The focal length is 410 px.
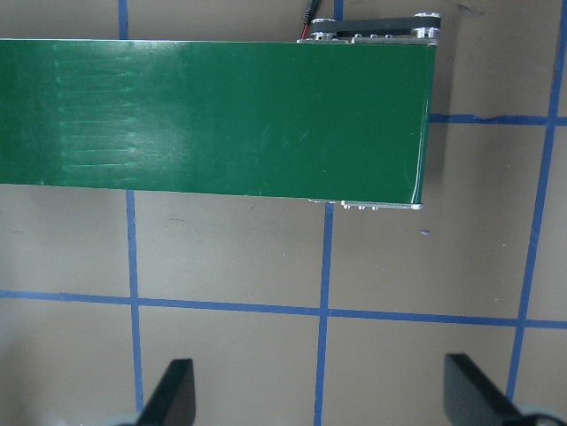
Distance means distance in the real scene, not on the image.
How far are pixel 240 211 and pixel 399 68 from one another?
0.24m

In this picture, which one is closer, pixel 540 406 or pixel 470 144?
pixel 470 144

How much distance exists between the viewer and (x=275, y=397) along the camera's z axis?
0.55 m

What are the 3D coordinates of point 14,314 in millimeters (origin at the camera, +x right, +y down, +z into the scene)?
(-371, 139, 556)

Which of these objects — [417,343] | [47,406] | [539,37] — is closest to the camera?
[539,37]

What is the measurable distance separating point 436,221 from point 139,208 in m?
0.36

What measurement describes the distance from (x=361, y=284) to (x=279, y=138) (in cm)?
21.7

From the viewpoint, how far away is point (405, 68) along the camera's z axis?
15.27 inches

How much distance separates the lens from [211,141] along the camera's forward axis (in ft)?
1.36

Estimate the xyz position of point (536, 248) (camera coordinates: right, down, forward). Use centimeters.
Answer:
(29.6, 4.3, 48.5)

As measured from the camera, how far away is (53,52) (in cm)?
40.8

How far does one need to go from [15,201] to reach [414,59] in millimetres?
503

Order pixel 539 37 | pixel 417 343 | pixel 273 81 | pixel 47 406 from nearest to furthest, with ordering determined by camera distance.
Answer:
pixel 273 81 < pixel 539 37 < pixel 417 343 < pixel 47 406

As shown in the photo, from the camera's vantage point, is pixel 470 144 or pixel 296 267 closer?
pixel 470 144

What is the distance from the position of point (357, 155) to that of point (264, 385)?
0.34 metres

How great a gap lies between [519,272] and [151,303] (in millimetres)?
462

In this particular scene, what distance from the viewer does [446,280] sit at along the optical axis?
1.644 feet

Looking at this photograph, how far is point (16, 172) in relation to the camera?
0.43 meters

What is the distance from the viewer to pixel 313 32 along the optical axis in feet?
1.35

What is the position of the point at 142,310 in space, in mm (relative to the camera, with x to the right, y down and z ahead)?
(-191, 129, 540)

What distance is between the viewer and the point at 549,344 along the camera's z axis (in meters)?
0.51

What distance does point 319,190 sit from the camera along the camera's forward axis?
415mm

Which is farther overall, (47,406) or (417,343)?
(47,406)
